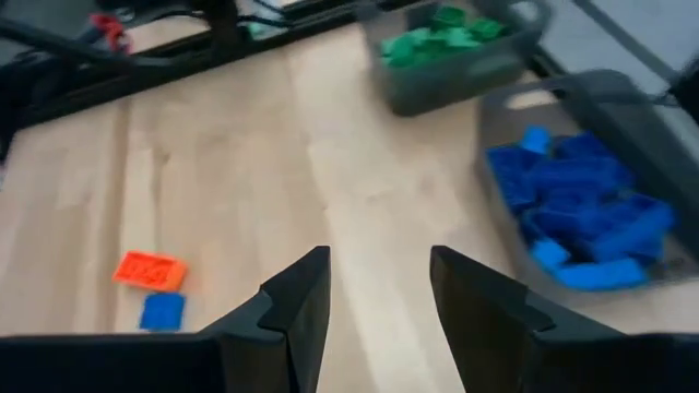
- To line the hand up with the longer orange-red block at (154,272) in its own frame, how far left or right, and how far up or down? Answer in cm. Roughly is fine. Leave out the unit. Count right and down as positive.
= [-21, 14]
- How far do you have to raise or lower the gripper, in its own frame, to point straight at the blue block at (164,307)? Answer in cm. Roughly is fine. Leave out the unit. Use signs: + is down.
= 16
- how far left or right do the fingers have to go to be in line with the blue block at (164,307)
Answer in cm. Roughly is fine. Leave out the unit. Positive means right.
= -19
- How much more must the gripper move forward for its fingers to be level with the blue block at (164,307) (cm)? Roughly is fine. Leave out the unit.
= 18
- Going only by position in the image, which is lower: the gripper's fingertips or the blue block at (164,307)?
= the blue block at (164,307)
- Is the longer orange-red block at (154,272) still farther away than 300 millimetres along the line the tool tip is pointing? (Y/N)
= N
